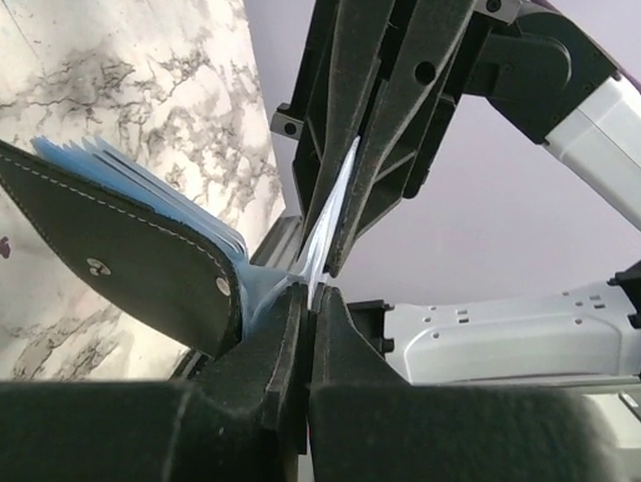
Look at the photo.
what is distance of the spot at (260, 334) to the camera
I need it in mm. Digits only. 105
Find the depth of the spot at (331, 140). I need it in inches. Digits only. 6.8
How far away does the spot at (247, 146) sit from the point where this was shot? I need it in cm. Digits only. 55.9
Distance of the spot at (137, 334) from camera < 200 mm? no
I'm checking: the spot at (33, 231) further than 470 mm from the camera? no
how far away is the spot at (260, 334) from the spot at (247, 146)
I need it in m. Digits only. 0.477
